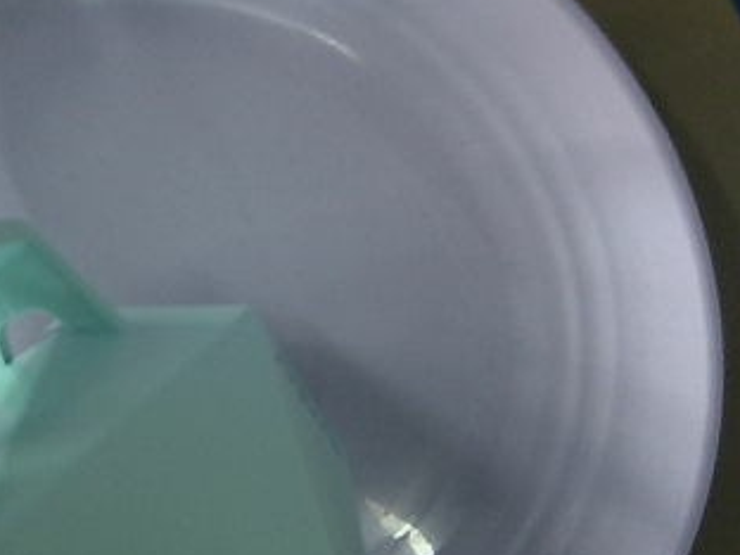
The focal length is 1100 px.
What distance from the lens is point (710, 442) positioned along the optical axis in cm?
19.3

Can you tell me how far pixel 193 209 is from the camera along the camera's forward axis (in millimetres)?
204

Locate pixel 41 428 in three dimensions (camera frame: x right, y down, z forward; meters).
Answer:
(-0.044, 0.020, 0.146)

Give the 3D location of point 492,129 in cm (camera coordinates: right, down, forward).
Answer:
(2.1, -2.6, 19.5)

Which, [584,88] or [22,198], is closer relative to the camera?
[584,88]

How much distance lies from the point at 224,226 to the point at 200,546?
0.283ft

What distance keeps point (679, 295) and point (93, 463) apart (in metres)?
0.105

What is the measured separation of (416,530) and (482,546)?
0.043ft

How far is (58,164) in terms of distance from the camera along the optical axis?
0.662 feet

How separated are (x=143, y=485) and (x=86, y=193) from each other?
0.086 m

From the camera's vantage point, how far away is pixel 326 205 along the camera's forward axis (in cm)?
20.3

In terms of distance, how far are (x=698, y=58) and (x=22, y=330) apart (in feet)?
0.441

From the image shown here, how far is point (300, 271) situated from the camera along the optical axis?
207 millimetres

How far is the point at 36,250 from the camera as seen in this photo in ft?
0.630

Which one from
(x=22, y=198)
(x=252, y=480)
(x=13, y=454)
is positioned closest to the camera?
(x=13, y=454)

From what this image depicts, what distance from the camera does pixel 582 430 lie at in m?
0.207

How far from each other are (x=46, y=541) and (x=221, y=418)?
51 millimetres

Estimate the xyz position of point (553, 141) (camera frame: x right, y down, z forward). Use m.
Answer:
(0.031, -0.023, 0.190)

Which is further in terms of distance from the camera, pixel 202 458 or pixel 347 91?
pixel 347 91

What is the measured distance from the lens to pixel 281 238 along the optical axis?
205mm

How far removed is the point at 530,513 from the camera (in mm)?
214

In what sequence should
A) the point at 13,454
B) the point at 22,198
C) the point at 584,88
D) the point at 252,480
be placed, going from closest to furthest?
the point at 13,454 → the point at 252,480 → the point at 584,88 → the point at 22,198

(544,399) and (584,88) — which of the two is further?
(544,399)
